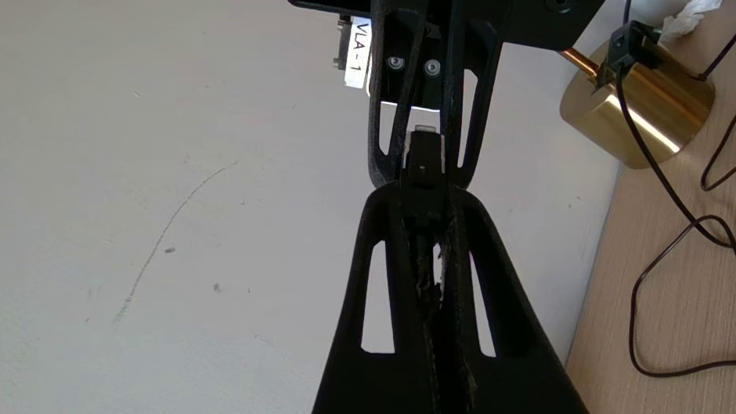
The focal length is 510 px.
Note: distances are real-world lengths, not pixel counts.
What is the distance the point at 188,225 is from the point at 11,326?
14.1cm

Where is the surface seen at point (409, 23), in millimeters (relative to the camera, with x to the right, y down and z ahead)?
(12, -52, 146)

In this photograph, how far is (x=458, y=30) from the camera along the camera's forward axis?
0.14 meters

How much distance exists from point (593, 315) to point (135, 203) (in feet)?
1.42

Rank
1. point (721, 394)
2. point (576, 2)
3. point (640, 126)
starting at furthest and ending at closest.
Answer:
point (640, 126), point (721, 394), point (576, 2)

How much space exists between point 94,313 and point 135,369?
0.173 feet

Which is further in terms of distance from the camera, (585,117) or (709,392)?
(585,117)

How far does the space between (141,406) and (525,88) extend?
508 millimetres

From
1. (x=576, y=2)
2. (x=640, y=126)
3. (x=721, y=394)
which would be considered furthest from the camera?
(x=640, y=126)

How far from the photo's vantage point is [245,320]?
16.34 inches

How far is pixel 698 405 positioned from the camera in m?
0.34

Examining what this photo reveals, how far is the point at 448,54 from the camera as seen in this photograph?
0.14 meters

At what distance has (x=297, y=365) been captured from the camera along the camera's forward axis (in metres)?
0.41

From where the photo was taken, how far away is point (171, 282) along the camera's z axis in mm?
409

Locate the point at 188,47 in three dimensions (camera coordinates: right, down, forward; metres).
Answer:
(-0.167, -0.149, 0.487)

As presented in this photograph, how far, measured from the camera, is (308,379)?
0.41m

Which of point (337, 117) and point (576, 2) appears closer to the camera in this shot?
point (576, 2)

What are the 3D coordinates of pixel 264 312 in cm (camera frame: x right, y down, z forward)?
(-8.4, 8.7, 42.1)

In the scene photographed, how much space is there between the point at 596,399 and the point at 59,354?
0.43 meters

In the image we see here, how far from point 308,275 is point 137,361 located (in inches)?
5.81

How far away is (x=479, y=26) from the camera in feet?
0.52

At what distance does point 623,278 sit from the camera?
0.48 meters
